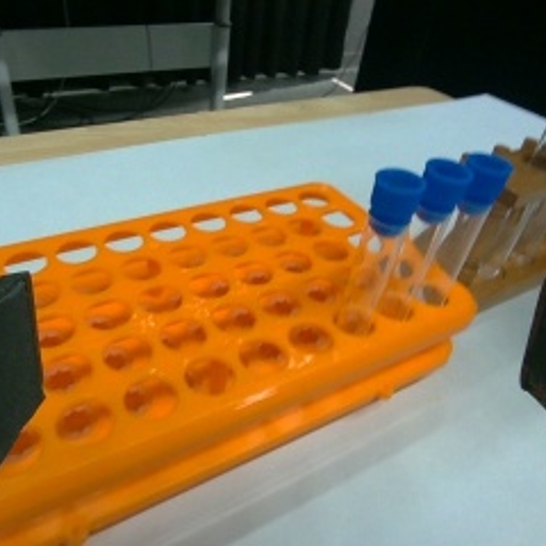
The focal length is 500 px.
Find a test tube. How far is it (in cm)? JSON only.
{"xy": [399, 185], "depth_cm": 16.3}
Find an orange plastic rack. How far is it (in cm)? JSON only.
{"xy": [203, 362], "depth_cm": 18.4}
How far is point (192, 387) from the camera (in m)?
0.178
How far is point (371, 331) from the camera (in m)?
0.206
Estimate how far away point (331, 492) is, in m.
0.198
